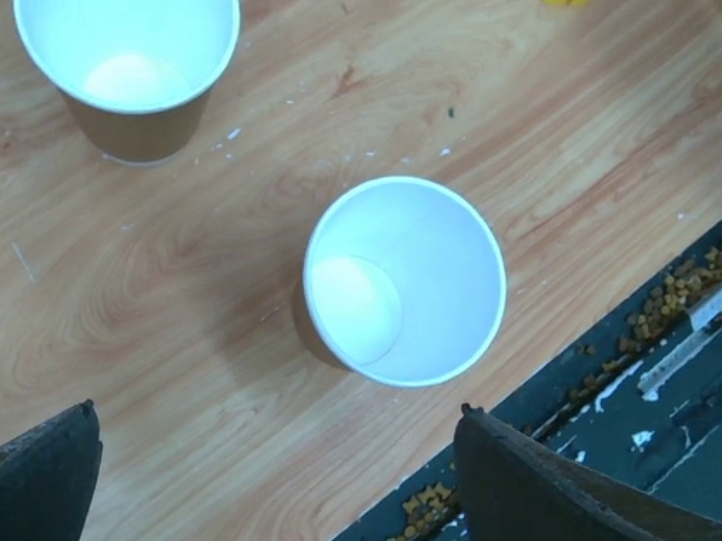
> please estimate depth for the paper cup @ column 403, row 257
Answer in meters.
0.318 metres
> How far apart sideways are the gripper tips and the paper cup @ column 403, row 257, and in what direction? Answer in meters.
0.063 metres to the right
